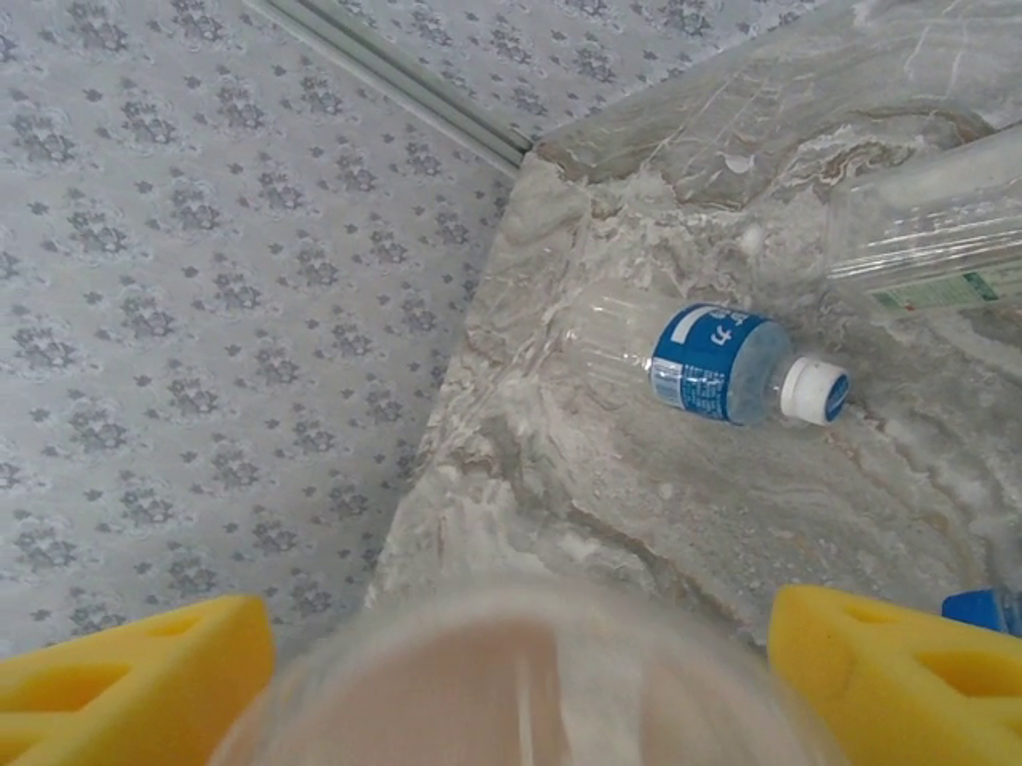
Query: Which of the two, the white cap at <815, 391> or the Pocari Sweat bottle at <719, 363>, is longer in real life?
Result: Pocari Sweat bottle
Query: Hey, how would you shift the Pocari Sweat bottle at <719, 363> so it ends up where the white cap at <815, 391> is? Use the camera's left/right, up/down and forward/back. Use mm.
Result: 40 to the right, 14 down, 19 back
